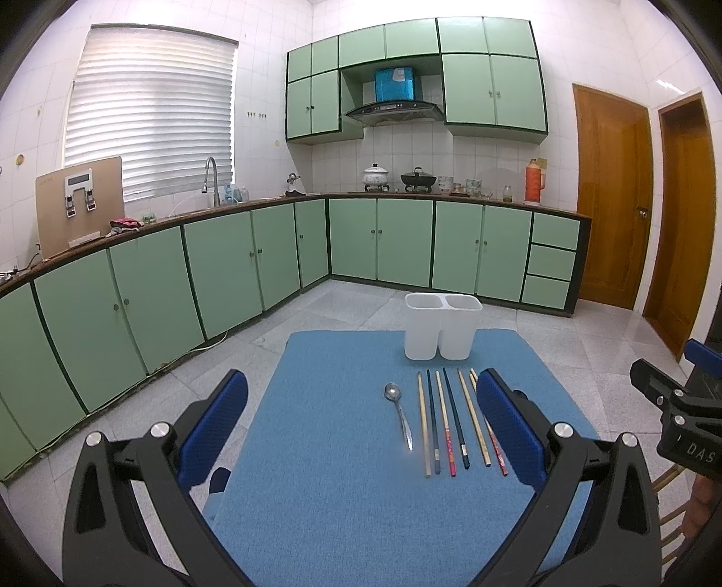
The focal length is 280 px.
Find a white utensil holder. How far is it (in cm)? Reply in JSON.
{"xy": [440, 320], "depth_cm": 51.7}
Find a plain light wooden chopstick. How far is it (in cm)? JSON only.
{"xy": [479, 435], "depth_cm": 35.5}
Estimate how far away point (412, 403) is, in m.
0.439
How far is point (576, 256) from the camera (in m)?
1.526
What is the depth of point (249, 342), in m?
1.543
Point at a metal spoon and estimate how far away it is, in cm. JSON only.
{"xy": [392, 392], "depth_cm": 45.7}
